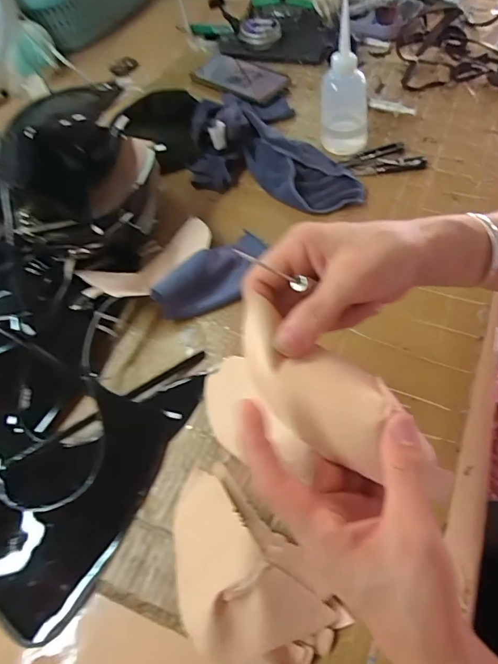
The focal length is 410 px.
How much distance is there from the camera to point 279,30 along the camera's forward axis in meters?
0.715

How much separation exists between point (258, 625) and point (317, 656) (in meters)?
0.057

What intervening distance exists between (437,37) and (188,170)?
1.633ft

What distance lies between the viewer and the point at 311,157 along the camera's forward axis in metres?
0.548

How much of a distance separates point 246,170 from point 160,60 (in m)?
0.385

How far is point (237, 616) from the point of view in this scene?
0.289m

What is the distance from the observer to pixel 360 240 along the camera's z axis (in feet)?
0.777

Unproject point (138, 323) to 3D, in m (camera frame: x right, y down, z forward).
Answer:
(-0.113, -0.010, 0.488)

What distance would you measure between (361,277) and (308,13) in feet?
2.360

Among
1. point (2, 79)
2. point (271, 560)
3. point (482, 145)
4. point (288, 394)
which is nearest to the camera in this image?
point (288, 394)

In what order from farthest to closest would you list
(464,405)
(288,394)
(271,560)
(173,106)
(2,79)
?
(2,79) > (173,106) > (464,405) > (271,560) > (288,394)

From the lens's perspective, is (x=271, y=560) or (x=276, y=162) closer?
(x=271, y=560)

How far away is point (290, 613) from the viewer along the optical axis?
295 mm

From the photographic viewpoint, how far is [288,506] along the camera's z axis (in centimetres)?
19.9

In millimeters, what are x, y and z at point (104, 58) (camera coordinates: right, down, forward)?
(-242, -485, 784)

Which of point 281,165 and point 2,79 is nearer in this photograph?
point 281,165

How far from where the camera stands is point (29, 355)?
44.1cm

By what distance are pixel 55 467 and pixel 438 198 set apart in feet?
1.681

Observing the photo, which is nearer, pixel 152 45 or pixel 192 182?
pixel 192 182

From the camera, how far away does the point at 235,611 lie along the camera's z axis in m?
0.290

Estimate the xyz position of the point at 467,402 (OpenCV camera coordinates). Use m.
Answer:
(0.208, 0.066, 0.360)

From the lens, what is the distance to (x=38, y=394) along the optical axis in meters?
0.440

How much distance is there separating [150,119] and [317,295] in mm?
535
